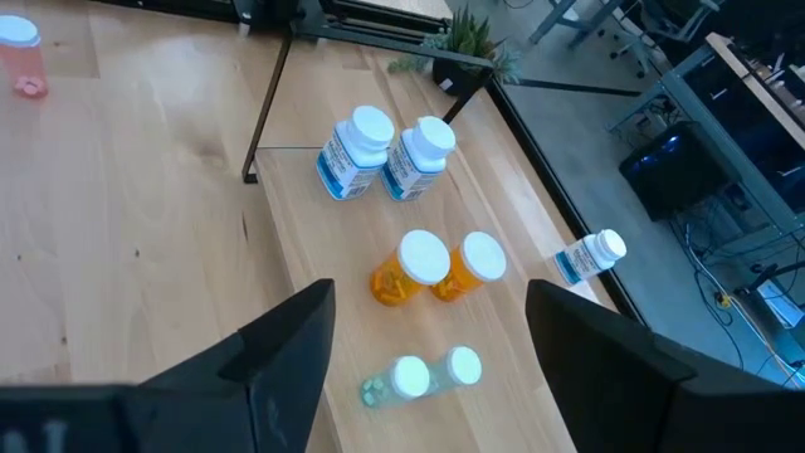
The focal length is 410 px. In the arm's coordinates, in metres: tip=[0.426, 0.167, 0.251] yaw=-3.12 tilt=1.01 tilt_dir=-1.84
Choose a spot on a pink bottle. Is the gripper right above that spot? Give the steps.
Pink bottle: at (23, 32)
Going straight down, the gripper lands at: (271, 424)
Offset right in the picture ≈ -0.240 m
Offset up in the picture ≈ 0.247 m
Picture right, in the arm's axes = (cos(yaw), sin(yaw)) = (cos(-3.12), sin(-3.12)) = (-1.000, -0.022)
Picture up, in the arm's axes = (-sin(yaw), cos(yaw)) = (0.022, -1.000)
Move = offset right · picture right + offset up · picture up = -0.240 · (-1.000, -0.022) + 0.247 · (0.022, -1.000) = (0.245, -0.242) m
Goal = tip + move = (0.426, 0.167) + (0.245, -0.242) = (0.671, -0.075) m
Distance to move = √(0.245² + (-0.242)²) = 0.344 m
Lined up (within 0.02 m)? 0.344 ≥ 0.02, so no
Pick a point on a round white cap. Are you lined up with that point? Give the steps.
Round white cap: at (409, 371)
Going straight down, the gripper lands at: (271, 424)
Offset right in the picture ≈ 0.067 m
Offset up in the picture ≈ 0.023 m
Picture right, in the arm's axes = (cos(yaw), sin(yaw)) = (cos(-3.12), sin(-3.12)) = (-1.000, -0.022)
Picture up, in the arm's axes = (-sin(yaw), cos(yaw)) = (0.022, -1.000)
Move = offset right · picture right + offset up · picture up = 0.067 · (-1.000, -0.022) + 0.023 · (0.022, -1.000) = (-0.066, -0.024) m
Goal = tip + move = (0.426, 0.167) + (-0.066, -0.024) = (0.360, 0.143) m
Distance to move = √((-0.066)² + (-0.024)²) = 0.070 m
Lined up (within 0.02 m)? 0.070 ≥ 0.02, so no
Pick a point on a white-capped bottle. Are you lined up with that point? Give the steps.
White-capped bottle: at (354, 156)
Going straight down, the gripper lands at: (271, 424)
Offset right in the picture ≈ 0.018 m
Offset up in the picture ≈ 0.197 m
Picture right, in the arm's axes = (cos(yaw), sin(yaw)) = (cos(-3.12), sin(-3.12)) = (-1.000, -0.022)
Picture up, in the arm's axes = (-sin(yaw), cos(yaw)) = (0.022, -1.000)
Move = offset right · picture right + offset up · picture up = 0.018 · (-1.000, -0.022) + 0.197 · (0.022, -1.000) = (-0.014, -0.197) m
Goal = tip + move = (0.426, 0.167) + (-0.014, -0.197) = (0.412, -0.030) m
Distance to move = √((-0.014)² + (-0.197)²) = 0.197 m
Lined up (within 0.02 m)? 0.197 ≥ 0.02, so no
